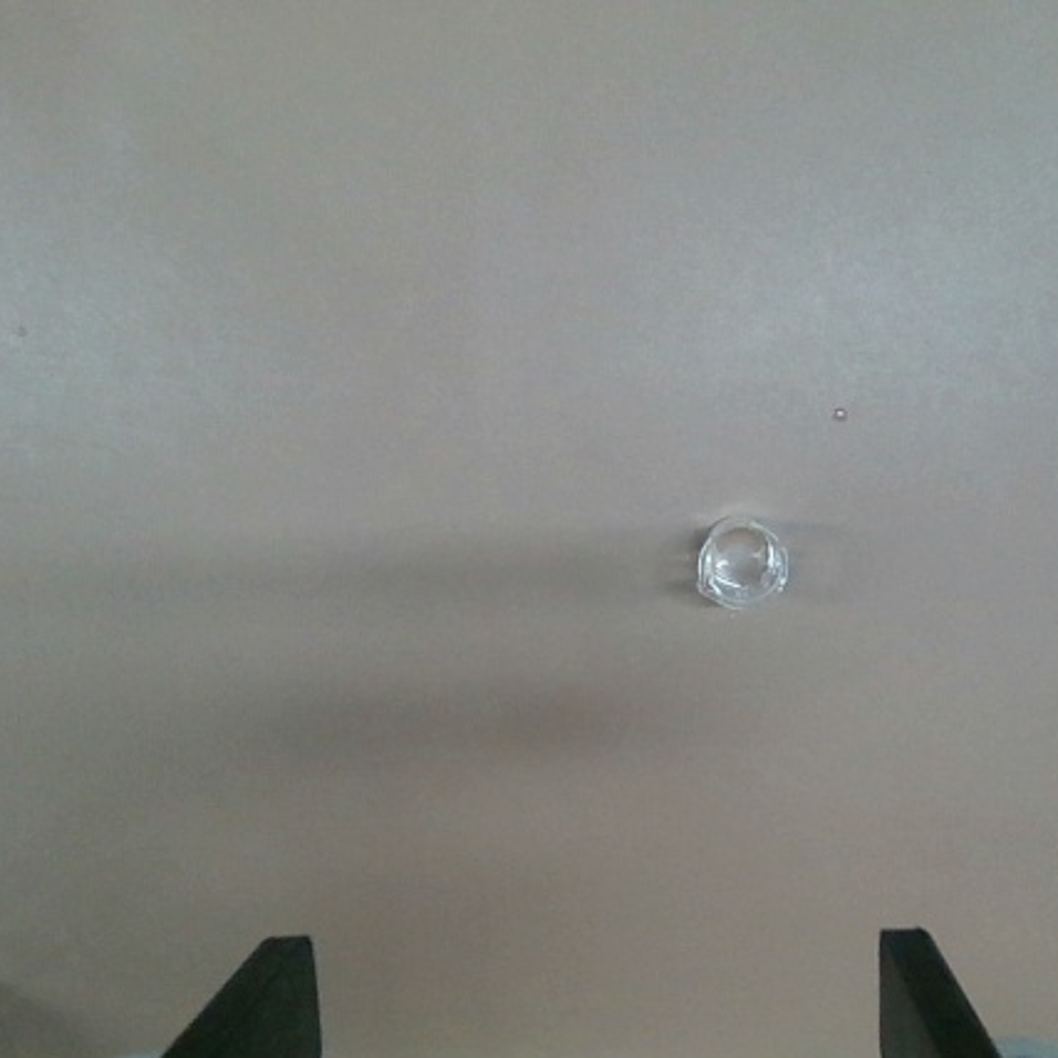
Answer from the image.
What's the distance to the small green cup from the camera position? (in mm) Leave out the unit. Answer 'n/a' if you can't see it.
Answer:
n/a
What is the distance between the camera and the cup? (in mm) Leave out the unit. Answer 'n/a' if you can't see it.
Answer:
598
